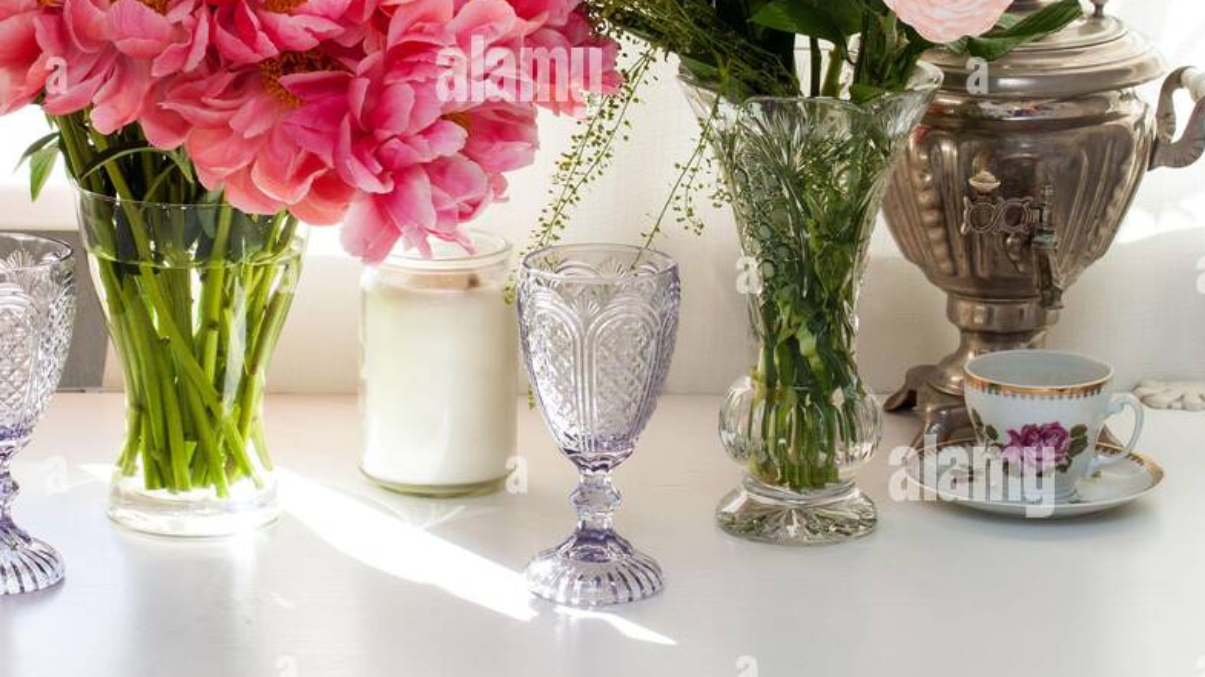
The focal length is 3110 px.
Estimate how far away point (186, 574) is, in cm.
143.7
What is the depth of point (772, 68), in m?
1.430
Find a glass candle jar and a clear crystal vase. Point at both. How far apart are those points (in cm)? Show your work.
Glass candle jar: pixel (439, 370), depth: about 152.3 cm
Clear crystal vase: pixel (803, 304), depth: about 143.9 cm
Gap in the image plane: about 17.4 cm
Depth gap = 152.3 - 143.9 = 8.4 cm
Straight-line distance = sqrt(gap in the image plane^2 + depth gap^2) = sqrt(17.4^2 + 8.4^2) = 19.3 cm
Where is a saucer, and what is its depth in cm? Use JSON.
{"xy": [997, 502], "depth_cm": 151.0}
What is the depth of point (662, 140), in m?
1.666
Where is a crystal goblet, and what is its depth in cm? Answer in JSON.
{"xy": [596, 399], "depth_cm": 140.1}
